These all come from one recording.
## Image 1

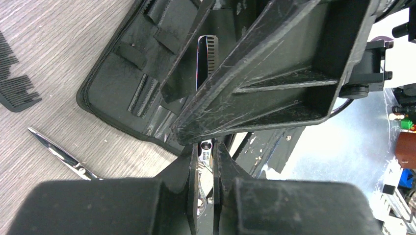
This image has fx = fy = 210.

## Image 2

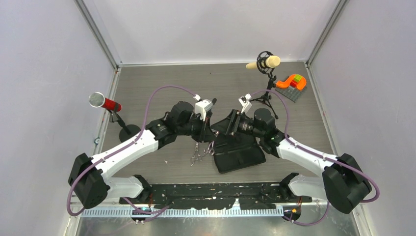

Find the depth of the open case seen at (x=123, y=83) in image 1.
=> Approx. 0.265 m
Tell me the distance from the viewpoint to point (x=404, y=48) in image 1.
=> Approx. 0.306 m
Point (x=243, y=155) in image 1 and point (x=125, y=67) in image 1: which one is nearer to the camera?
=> Point (x=125, y=67) in image 1
